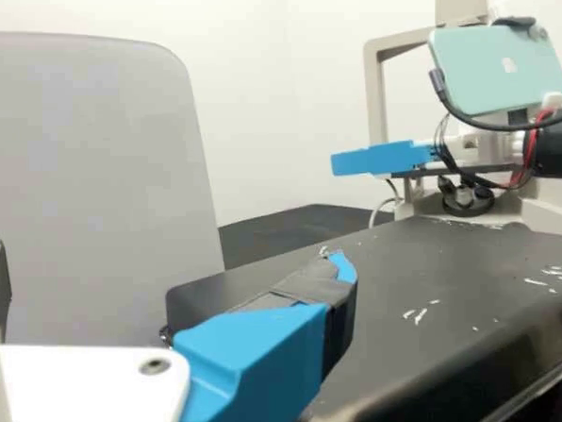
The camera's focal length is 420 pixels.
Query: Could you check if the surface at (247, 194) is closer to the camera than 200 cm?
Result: yes
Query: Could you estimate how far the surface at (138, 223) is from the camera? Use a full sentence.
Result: The z-distance from the camera to the surface at (138, 223) is 39.8 cm.
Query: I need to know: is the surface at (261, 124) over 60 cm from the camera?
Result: yes
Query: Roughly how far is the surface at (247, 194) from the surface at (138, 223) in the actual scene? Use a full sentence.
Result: The segment joining the surface at (247, 194) and the surface at (138, 223) has a length of 84.2 cm.
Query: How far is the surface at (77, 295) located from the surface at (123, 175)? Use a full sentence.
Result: From the surface at (77, 295) to the surface at (123, 175) it is 11.2 cm.
